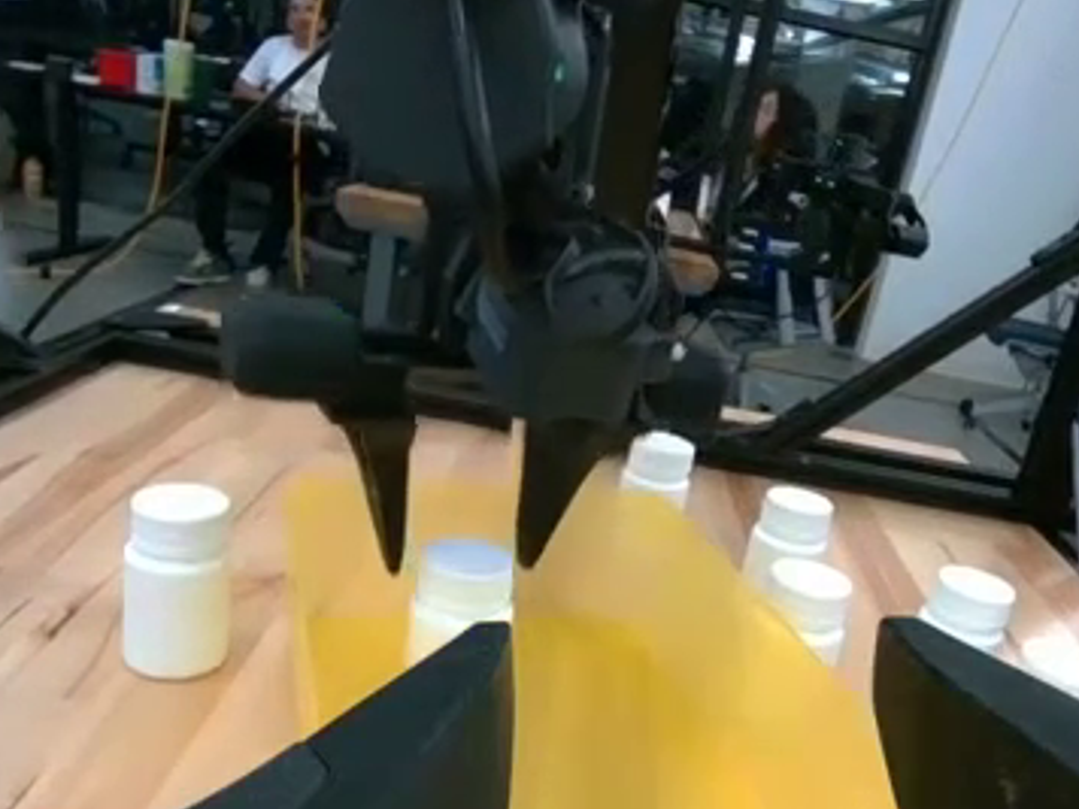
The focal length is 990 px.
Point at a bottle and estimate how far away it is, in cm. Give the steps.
Position in the image: (180, 513)
Edges: (175, 483), (175, 680)
Size in pixels = 680 - 483 = 197 px
Physical size ≈ 7.8 cm
Distance = focal length * physical size / size in pixels = 990 * 7.8 / 197 = 39.2 cm
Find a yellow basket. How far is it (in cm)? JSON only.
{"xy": [707, 755], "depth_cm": 41.1}
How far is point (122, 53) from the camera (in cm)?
355.4
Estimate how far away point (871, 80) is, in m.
3.645
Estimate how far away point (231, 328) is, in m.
0.313
